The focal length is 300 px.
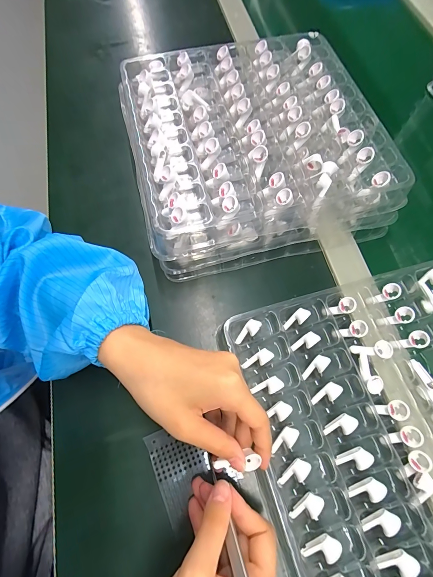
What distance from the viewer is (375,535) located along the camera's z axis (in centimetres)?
23.2

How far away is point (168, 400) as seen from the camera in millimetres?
201

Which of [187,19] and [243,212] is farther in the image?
[187,19]

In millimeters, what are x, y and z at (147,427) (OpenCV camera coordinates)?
(-60, 122, 265)

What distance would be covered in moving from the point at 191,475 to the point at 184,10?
68.5 centimetres

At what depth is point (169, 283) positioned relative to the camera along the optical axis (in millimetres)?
326

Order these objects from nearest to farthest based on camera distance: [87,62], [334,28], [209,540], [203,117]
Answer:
1. [209,540]
2. [203,117]
3. [87,62]
4. [334,28]

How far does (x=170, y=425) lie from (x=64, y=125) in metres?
0.416

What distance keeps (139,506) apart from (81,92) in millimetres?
527

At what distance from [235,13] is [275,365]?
0.591m

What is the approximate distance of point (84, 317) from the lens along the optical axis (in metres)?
0.215

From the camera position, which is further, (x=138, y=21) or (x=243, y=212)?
(x=138, y=21)

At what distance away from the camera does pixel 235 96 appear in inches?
13.11

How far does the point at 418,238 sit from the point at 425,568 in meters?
0.465

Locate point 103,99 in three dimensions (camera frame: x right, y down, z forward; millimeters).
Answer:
(-165, -275, 439)

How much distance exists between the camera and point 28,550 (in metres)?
0.342

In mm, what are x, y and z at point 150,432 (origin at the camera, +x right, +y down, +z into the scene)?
(-58, 126, 264)

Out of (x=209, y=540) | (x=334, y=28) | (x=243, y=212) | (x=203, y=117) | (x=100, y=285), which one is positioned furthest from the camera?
(x=334, y=28)

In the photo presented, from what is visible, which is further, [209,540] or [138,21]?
[138,21]

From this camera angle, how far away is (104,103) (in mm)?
438

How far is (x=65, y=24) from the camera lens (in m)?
0.503

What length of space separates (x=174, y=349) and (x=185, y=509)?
0.137 m

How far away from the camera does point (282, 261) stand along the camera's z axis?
0.334m
